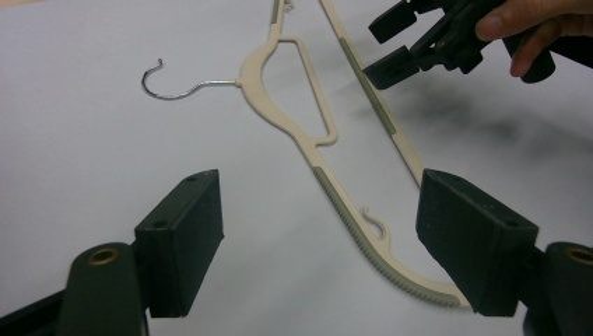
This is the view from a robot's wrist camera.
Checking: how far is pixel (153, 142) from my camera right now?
21.7cm from the camera.
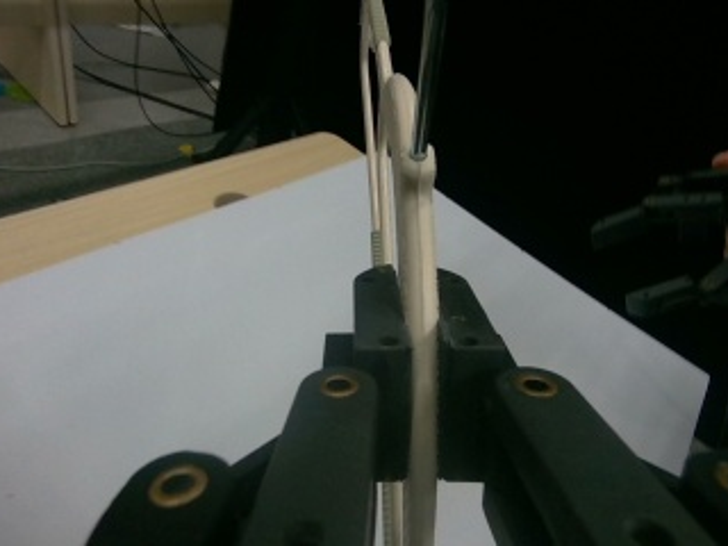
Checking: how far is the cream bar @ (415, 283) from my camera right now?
8.7cm from the camera.
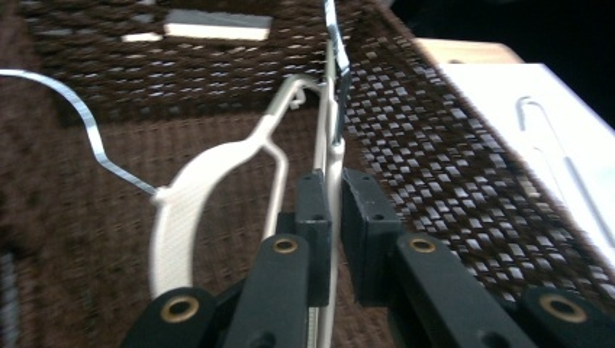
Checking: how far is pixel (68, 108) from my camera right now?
23.5cm from the camera.
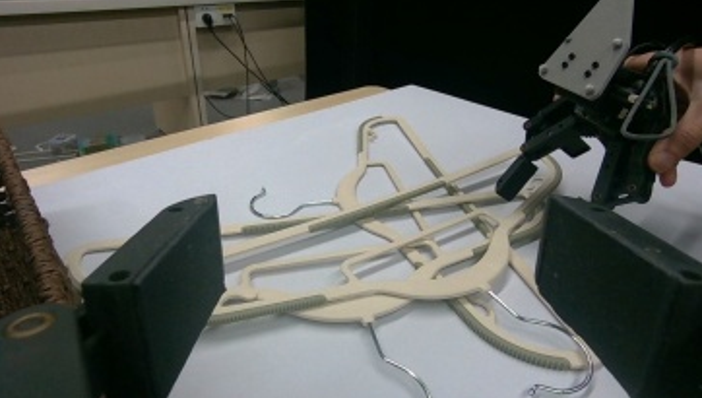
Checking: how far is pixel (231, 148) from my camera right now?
50.5cm from the camera.
